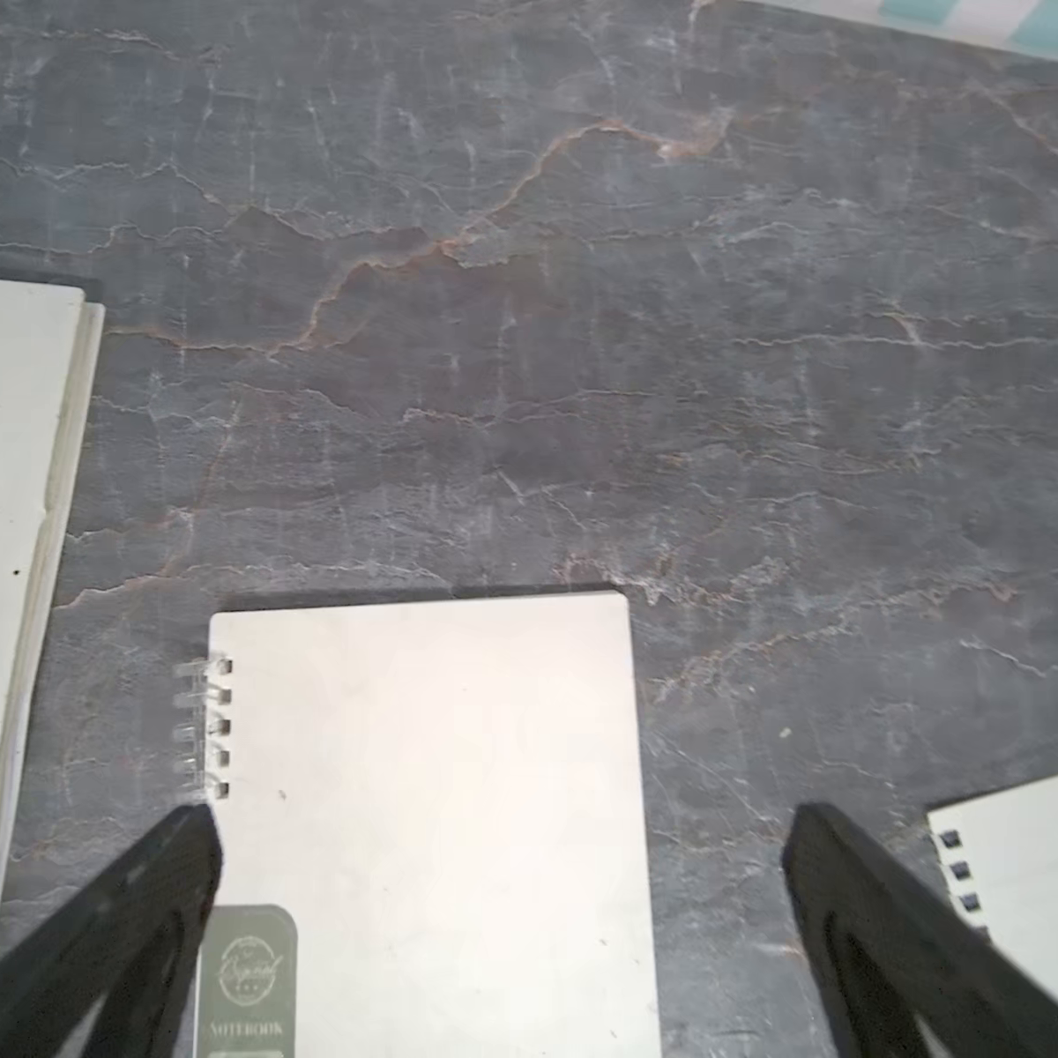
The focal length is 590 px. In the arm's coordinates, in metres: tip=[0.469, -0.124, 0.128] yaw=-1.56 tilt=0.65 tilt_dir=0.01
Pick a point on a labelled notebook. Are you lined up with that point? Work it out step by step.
Labelled notebook: pixel (420, 765)
Where the gripper would land, going straight down: (490, 730)
Error right in the picture ~ -0.025 m
Error up in the picture ~ -0.011 m
Picture right, in the arm's axes = (cos(yaw), sin(yaw)) = (cos(-1.56), sin(-1.56)) = (0.011, -1.000)
Picture up, in the arm's axes = (-sin(yaw), cos(yaw)) = (1.000, 0.011)
Move = error right * picture right + error up * picture up = -0.025 * (0.011, -1.000) + (-0.011) * (1.000, 0.011) = (-0.011, 0.025) m
Goal = tip + move = (0.469, -0.124) + (-0.011, 0.025) = (0.458, -0.099) m
Length of the move = sqrt((-0.011)**2 + 0.025**2) = 0.027 m
Lined up (within 0.02 m)? 0.027 >= 0.02, so no
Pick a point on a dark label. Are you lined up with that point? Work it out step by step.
Dark label: pixel (249, 935)
Where the gripper would land, going straight down: (490, 730)
Error right in the picture ~ -0.083 m
Error up in the picture ~ -0.063 m
Picture right, in the arm's axes = (cos(yaw), sin(yaw)) = (cos(-1.56), sin(-1.56)) = (0.011, -1.000)
Picture up, in the arm's axes = (-sin(yaw), cos(yaw)) = (1.000, 0.011)
Move = error right * picture right + error up * picture up = -0.083 * (0.011, -1.000) + (-0.063) * (1.000, 0.011) = (-0.064, 0.082) m
Goal = tip + move = (0.469, -0.124) + (-0.064, 0.082) = (0.405, -0.042) m
Length of the move = sqrt((-0.064)**2 + 0.082**2) = 0.104 m
Lined up (within 0.02 m)? 0.104 >= 0.02, so no
